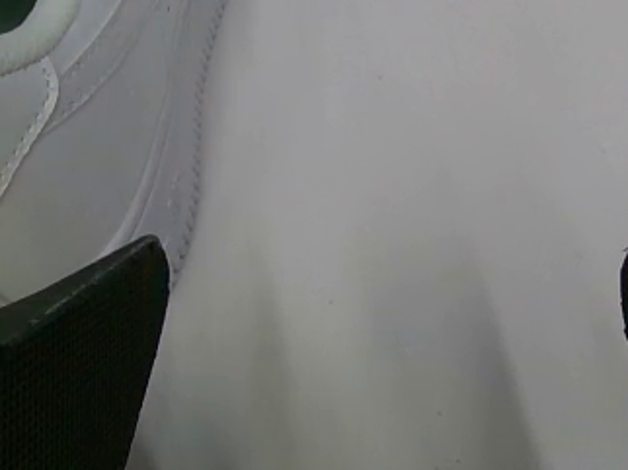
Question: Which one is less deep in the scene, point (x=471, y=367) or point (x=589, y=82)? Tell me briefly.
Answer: Going with point (x=471, y=367).

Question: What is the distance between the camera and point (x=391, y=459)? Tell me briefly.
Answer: 0.201 m, roughly.

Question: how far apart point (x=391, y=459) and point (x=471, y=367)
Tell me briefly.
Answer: Just about 0.032 m.

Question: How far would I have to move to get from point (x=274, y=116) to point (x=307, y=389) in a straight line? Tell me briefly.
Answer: Best guess: 0.091 m.

